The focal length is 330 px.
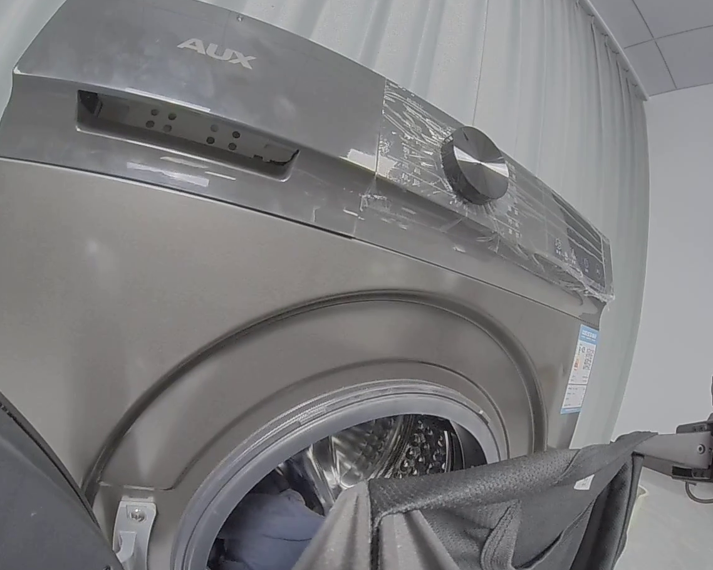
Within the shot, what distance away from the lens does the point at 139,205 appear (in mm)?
146

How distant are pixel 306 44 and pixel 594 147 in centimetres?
185.8

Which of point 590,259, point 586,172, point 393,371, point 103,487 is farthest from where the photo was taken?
point 586,172

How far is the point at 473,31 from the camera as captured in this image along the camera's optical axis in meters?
1.003

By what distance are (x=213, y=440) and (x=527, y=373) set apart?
28.4cm

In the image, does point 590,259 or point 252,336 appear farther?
point 590,259

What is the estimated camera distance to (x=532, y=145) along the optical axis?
114.5cm

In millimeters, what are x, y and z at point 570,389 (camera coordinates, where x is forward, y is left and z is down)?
(334, -259, 123)

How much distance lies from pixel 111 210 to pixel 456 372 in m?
0.264

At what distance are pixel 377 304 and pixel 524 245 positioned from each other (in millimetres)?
144

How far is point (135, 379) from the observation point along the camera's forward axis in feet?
0.489

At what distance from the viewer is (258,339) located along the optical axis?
0.184 meters

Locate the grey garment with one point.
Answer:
(505, 528)

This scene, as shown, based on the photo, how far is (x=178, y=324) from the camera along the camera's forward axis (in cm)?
15.8

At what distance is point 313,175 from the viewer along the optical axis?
18.2 cm

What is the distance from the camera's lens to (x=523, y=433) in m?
0.307

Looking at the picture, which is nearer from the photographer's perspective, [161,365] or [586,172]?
[161,365]

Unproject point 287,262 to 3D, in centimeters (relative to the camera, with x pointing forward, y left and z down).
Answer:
(18.1, 3.9, -1.3)
